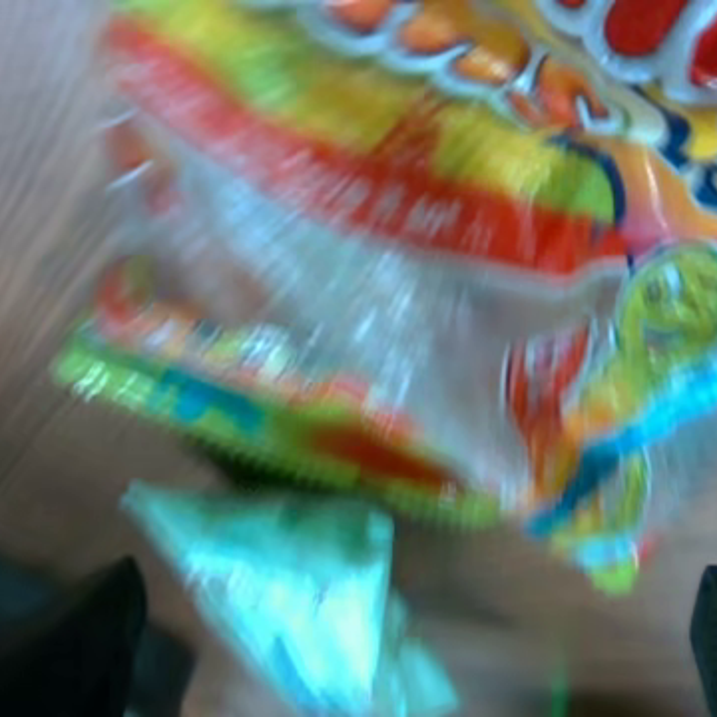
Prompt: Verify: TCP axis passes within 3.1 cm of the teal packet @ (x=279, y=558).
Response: No

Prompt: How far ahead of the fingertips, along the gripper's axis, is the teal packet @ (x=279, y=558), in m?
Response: Approx. 0.063 m

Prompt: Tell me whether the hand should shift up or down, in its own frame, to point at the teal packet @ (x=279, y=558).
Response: Down

